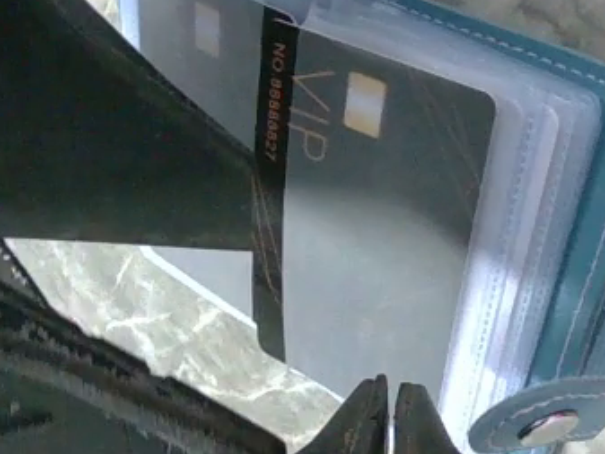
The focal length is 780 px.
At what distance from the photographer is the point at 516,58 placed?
0.142m

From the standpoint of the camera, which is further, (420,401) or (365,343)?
(365,343)

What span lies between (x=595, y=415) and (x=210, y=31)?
12.3 centimetres

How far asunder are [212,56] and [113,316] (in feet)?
0.478

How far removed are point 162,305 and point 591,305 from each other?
170 mm

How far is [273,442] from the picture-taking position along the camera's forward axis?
0.118 metres

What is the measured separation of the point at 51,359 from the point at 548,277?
0.090m

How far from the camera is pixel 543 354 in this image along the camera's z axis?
15.1cm

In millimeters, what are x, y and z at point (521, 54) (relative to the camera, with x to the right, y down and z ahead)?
(40, -31, 141)

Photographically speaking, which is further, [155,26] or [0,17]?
[155,26]

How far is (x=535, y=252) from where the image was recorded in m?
0.144

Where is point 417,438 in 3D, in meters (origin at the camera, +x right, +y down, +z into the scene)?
(0.016, 0.030, 0.106)

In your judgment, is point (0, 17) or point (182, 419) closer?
point (182, 419)

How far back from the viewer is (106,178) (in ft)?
0.585

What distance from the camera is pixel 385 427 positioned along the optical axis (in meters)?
0.117

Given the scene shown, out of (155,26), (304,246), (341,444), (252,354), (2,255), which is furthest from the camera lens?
(2,255)

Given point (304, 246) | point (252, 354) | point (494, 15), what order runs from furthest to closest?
point (252, 354) → point (304, 246) → point (494, 15)

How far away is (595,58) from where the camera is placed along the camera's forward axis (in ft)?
0.433

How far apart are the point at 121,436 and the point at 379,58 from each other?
88 mm

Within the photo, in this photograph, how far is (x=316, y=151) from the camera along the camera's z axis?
0.175 m

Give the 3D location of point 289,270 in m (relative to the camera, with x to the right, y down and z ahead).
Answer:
(-0.003, 0.011, 0.194)

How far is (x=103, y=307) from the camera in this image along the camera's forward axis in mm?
313

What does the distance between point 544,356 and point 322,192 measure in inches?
2.41
